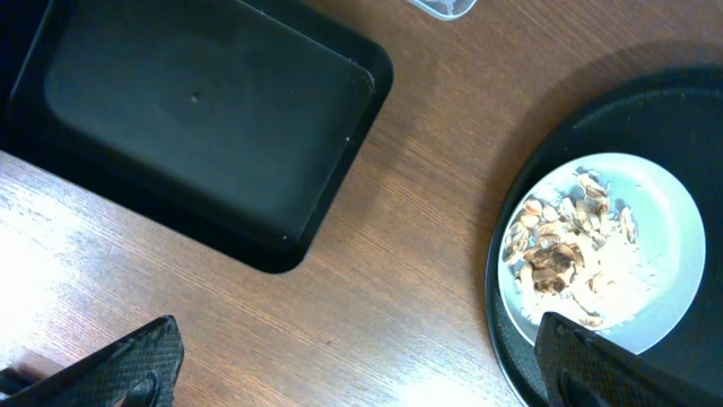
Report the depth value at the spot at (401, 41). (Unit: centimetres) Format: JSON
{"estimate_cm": 30.1}
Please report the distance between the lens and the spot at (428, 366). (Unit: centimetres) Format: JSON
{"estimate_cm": 33.7}
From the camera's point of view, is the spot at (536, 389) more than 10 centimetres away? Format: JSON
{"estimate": true}
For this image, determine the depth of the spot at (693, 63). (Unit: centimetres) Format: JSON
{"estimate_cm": 32.2}
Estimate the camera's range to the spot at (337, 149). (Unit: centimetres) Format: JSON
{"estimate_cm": 30.5}
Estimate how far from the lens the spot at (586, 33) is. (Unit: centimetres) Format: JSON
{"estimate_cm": 31.2}
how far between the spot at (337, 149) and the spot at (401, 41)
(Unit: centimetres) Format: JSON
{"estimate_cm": 10.4}
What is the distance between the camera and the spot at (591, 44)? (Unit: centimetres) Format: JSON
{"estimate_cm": 31.4}
